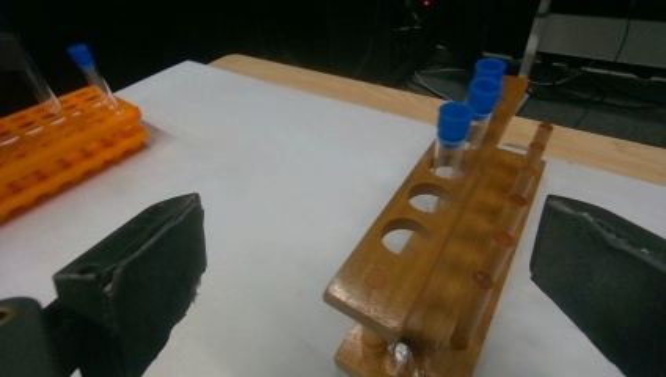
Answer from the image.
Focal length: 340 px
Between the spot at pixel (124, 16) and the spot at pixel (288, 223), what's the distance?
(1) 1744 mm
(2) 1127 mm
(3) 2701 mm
2
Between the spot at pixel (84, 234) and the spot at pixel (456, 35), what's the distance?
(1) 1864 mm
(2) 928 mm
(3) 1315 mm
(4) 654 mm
1
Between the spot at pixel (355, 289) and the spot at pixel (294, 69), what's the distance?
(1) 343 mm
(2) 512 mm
2
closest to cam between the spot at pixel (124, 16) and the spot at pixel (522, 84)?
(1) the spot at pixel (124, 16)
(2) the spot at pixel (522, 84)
2
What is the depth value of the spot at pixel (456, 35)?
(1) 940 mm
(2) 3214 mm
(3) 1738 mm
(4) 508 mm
3
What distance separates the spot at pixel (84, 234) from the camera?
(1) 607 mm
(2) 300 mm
2
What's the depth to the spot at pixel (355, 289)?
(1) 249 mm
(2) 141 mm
2
